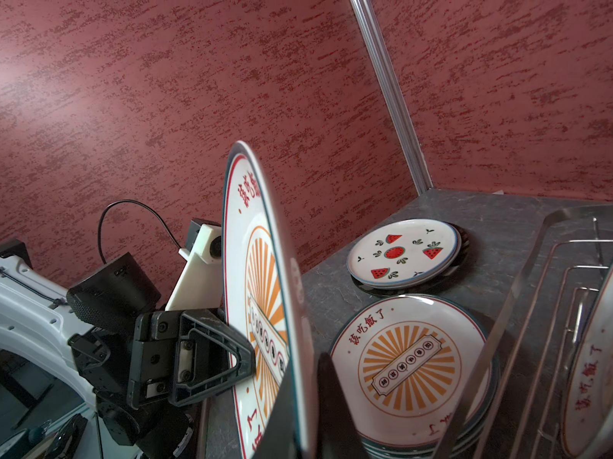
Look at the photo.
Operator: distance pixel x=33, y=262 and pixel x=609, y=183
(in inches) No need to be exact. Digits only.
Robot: 44
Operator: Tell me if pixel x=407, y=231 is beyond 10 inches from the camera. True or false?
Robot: True
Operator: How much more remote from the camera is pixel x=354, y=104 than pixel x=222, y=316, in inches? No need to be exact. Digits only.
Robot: 19
